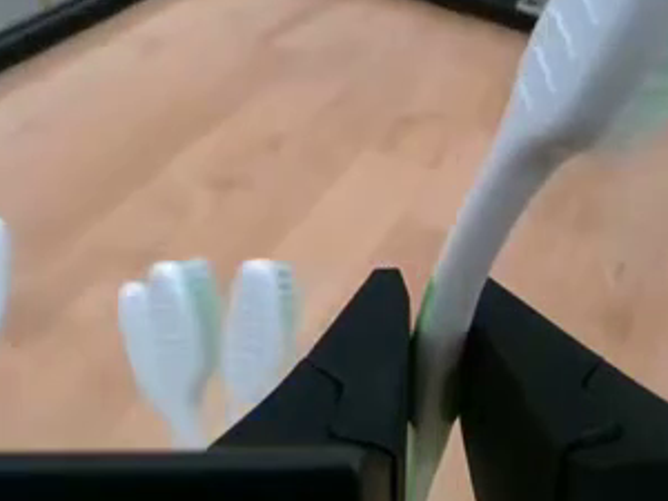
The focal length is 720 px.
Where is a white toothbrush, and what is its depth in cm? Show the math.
Pixel: (257, 341)
Edges: (223, 338), (292, 346)
Size in the image = √((292 − 223)² + (346 − 338)²) = 69 px
Real size ≈ 1.5 cm
Distance = focal length × real size / size in the image = 720 × 1.5 / 69 = 15.7 cm
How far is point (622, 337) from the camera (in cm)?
37.2
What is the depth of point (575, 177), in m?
0.477
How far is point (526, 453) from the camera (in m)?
0.068
